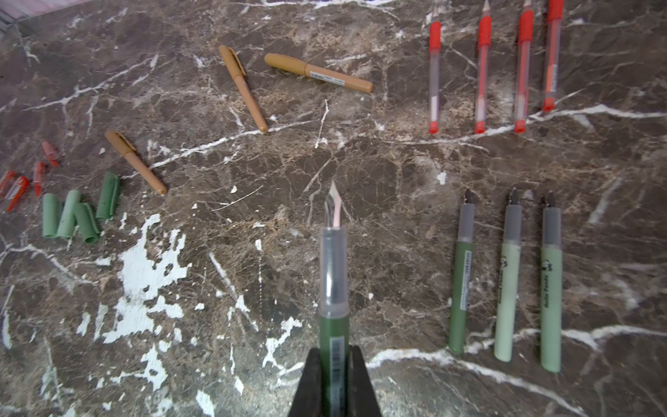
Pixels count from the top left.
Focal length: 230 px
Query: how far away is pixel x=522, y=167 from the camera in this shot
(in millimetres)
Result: 201 millimeters
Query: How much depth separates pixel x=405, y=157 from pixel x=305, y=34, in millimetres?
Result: 62 millimeters
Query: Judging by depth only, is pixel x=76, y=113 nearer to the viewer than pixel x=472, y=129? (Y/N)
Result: N
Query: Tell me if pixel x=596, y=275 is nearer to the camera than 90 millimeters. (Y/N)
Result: N
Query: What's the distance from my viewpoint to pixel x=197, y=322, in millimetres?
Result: 239 millimeters
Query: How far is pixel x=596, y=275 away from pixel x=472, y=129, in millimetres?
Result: 141 millimeters
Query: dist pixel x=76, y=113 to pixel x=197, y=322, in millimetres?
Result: 379 millimeters
